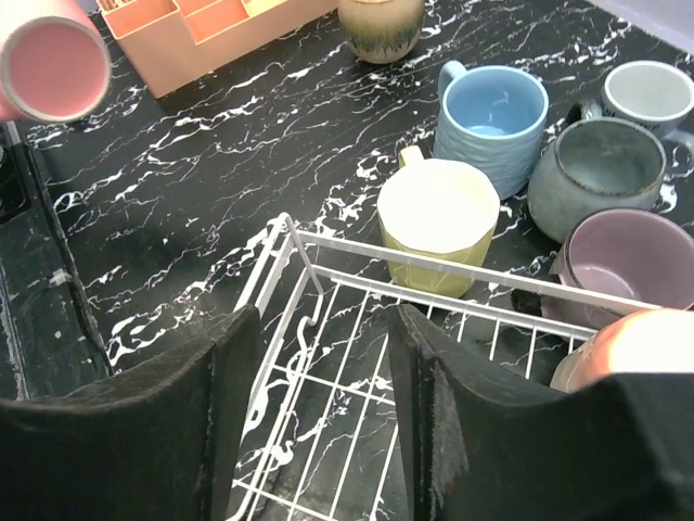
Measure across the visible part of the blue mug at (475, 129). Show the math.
True size ≈ 9.0 cm
Endpoints: (437, 125), (541, 137)
Apparent size = √((541 − 437)² + (137 − 125)²) = 105 px
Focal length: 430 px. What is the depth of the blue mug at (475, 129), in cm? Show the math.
Depth = focal length × true size / apparent size = 430 × 9.0 / 105 = 36.9 cm
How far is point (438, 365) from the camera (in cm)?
8.6
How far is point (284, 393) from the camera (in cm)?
36.5
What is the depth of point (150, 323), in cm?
41.4
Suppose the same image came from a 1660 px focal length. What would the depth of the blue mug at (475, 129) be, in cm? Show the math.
Depth = focal length × true size / apparent size = 1660 × 9.0 / 105 = 142.3 cm
